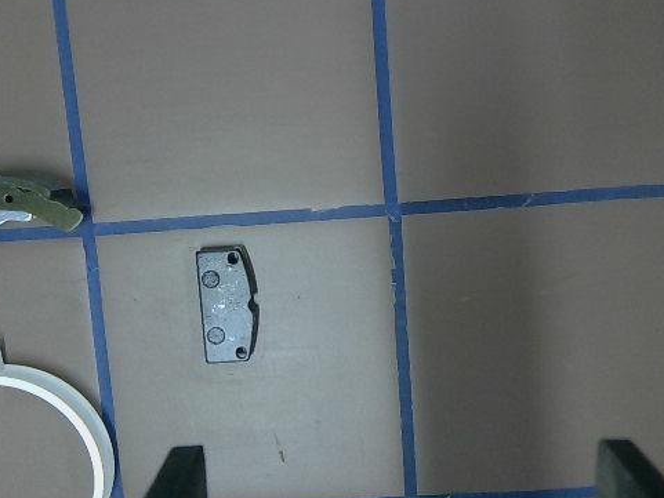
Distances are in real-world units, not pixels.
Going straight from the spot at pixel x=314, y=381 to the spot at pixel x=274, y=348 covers 4cm.
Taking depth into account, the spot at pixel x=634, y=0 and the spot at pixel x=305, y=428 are 41cm apart.
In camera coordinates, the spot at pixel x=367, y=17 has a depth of 47cm.
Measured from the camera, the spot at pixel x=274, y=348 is 51cm away.
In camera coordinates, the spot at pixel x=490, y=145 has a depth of 48cm.
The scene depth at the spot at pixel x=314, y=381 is 51cm.
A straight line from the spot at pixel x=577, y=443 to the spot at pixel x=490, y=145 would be 25cm long.
